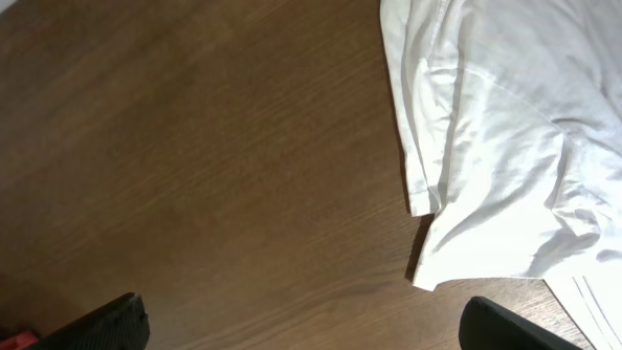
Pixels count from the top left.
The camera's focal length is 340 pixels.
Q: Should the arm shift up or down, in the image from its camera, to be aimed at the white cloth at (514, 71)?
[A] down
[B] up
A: [B]
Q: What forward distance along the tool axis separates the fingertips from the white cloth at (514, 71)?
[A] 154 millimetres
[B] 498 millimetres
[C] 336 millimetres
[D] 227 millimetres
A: [D]
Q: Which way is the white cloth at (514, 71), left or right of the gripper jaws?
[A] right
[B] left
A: [A]
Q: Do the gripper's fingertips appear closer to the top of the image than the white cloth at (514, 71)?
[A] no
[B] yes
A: [A]
